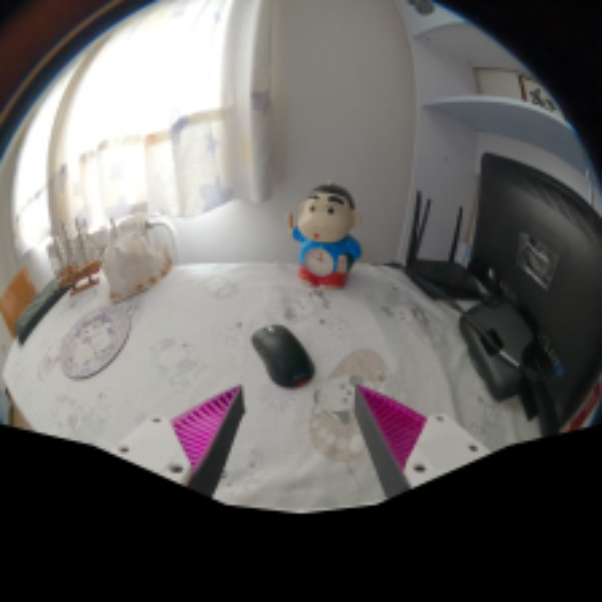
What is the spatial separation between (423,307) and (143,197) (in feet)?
3.280

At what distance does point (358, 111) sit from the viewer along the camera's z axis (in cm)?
55.2

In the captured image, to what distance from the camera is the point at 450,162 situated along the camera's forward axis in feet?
1.913

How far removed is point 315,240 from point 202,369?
12.51 inches

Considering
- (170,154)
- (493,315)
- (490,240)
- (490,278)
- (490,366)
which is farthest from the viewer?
(170,154)

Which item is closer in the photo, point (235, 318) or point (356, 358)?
point (356, 358)

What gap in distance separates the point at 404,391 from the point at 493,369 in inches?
7.02

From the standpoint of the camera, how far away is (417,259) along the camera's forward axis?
0.602 meters

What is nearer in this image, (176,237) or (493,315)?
(493,315)

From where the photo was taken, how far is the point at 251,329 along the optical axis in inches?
16.41

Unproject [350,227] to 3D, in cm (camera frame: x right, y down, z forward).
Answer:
(9.8, -14.5, 44.6)

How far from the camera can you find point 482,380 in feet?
1.029

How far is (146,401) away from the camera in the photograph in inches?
10.73

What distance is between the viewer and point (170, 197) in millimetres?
619

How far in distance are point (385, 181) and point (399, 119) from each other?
9.55 inches

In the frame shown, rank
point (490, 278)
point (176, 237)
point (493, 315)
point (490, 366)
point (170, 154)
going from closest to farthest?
1. point (490, 366)
2. point (493, 315)
3. point (490, 278)
4. point (170, 154)
5. point (176, 237)

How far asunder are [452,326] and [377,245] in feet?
1.560

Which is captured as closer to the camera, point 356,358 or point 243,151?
point 356,358

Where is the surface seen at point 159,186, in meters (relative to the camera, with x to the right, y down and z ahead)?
(-0.459, -0.368, 0.593)

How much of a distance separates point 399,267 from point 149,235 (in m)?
0.879

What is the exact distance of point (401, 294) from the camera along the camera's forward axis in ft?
1.716

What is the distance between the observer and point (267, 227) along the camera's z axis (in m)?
0.819

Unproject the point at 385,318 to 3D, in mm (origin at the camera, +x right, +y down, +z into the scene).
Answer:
(169, 37, 451)
